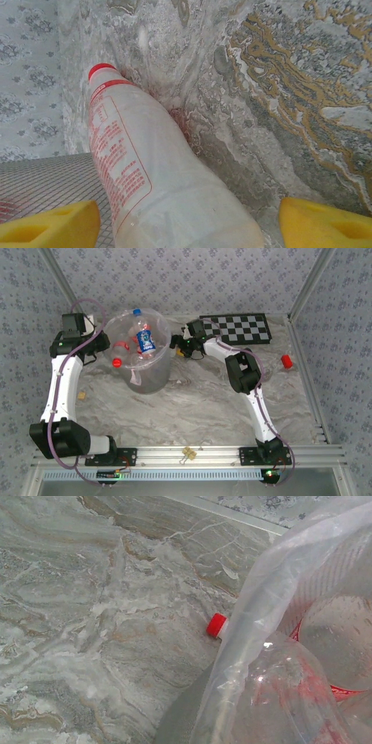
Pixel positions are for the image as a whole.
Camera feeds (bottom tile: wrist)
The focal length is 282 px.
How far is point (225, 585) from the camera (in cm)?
42.3
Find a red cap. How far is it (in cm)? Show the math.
Position in the image: (215, 626)
Edge pixels: (211, 635), (221, 614)
Apparent size = √((221 - 211)² + (635 - 614)²) = 23 px
Physical size ≈ 3.1 cm
Distance from the camera = focal length × physical size / apparent size = 282 × 3.1 / 23 = 38.0 cm
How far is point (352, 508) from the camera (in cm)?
11.8
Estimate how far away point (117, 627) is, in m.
0.36
